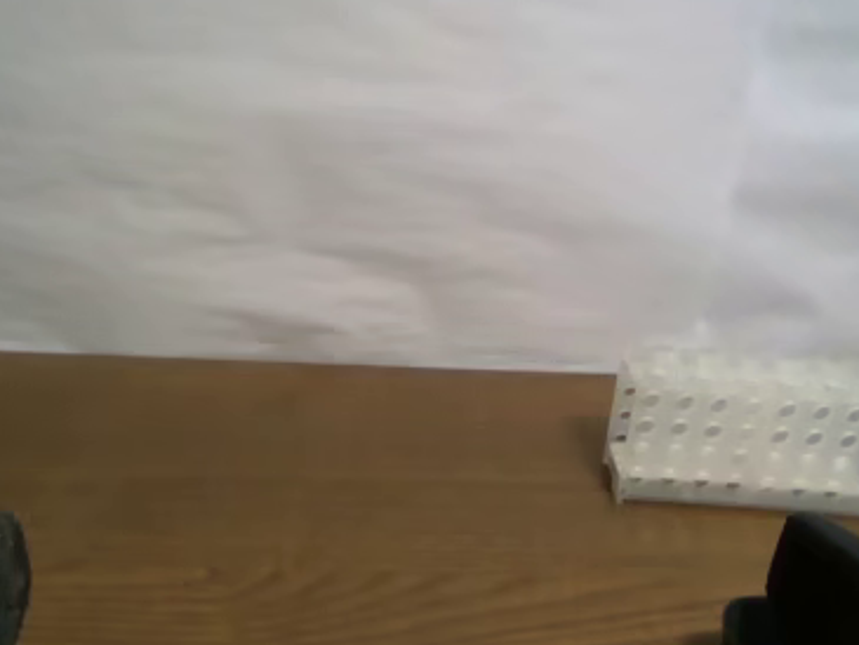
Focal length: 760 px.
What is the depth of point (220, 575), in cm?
43.5
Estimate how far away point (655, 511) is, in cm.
51.0
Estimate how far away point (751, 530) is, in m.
0.498
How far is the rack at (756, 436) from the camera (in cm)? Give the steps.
True size ≈ 10.2 cm
Edges: (756, 508), (767, 358)
Apparent size = √((767 − 756)² + (508 − 358)²) = 150 px
Depth = focal length × true size / apparent size = 760 × 10.2 / 150 = 51.7 cm
